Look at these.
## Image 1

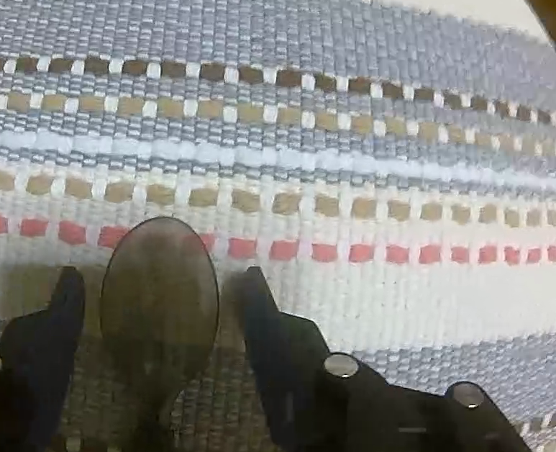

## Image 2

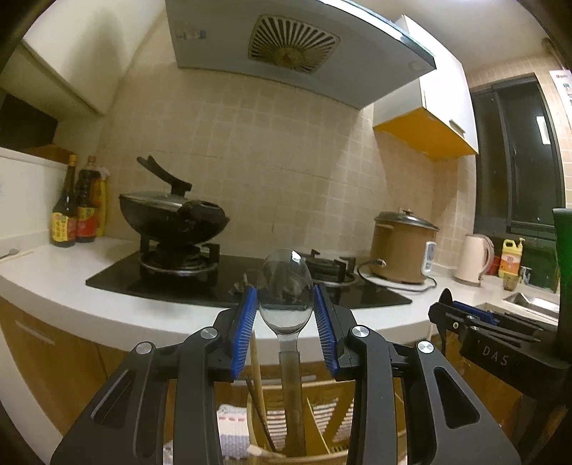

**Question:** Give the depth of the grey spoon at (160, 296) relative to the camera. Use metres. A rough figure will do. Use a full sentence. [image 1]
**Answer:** The distance between the camera and the grey spoon at (160, 296) comes out to 0.12 m.

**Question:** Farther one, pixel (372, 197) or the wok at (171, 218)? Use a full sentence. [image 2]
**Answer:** Between pixel (372, 197) and the wok at (171, 218), the one lying at greater depth is pixel (372, 197).

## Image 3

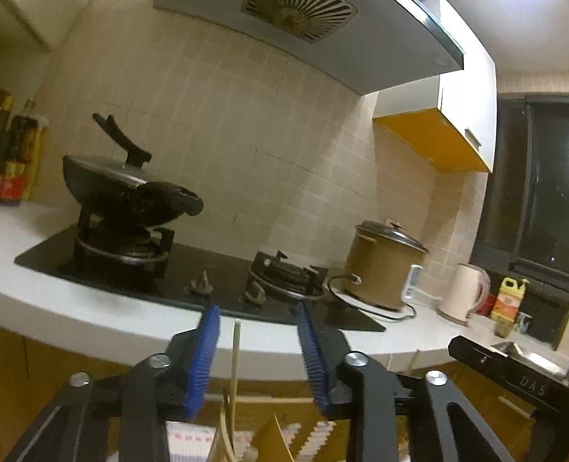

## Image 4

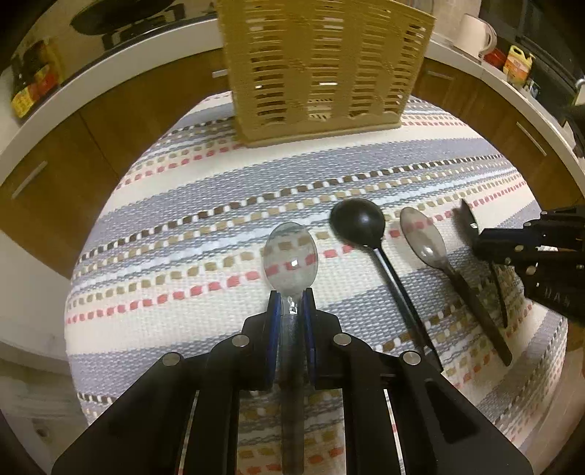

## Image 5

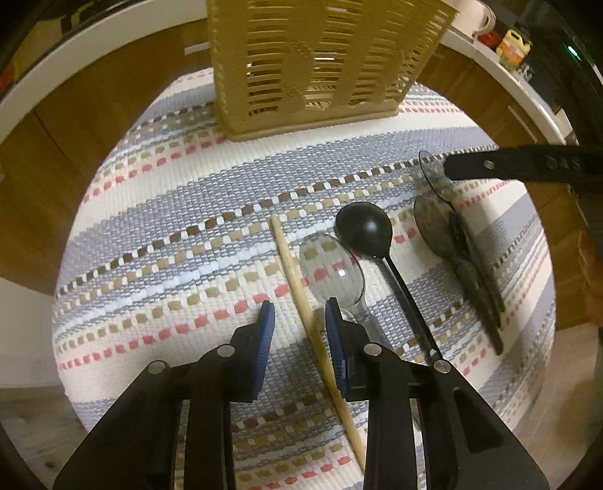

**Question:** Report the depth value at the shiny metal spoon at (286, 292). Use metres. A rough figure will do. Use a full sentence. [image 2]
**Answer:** From where the picture was taken, the shiny metal spoon at (286, 292) is about 0.12 m away.

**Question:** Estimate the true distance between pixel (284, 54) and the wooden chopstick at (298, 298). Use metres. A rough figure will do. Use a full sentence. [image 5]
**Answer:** The 3D distance between pixel (284, 54) and the wooden chopstick at (298, 298) comes to 0.15 m.

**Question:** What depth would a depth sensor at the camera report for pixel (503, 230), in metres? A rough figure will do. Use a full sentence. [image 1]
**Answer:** The estimated depth of pixel (503, 230) from the camera is 0.15 m.

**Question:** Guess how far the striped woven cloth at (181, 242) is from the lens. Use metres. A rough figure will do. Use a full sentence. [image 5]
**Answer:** The estimated depth of the striped woven cloth at (181, 242) from the camera is 0.13 m.

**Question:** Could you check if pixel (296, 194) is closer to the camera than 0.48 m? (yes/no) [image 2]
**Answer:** No

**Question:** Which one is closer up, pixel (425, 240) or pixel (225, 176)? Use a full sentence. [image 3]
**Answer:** Between pixel (425, 240) and pixel (225, 176), the one more in the foreground is pixel (225, 176).

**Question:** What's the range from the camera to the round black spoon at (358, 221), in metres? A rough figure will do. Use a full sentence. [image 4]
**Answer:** From where the picture was taken, the round black spoon at (358, 221) is about 0.15 m away.

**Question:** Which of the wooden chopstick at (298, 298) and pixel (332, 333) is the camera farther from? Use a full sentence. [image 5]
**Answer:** Of the wooden chopstick at (298, 298) and pixel (332, 333), the camera is farther from the wooden chopstick at (298, 298).

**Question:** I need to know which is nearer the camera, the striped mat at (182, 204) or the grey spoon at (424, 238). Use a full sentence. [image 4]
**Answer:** Of the striped mat at (182, 204) and the grey spoon at (424, 238), nearest the camera position is the grey spoon.

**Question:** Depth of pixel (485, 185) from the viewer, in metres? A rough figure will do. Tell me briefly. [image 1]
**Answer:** The camera is separated from pixel (485, 185) by 0.15 m.

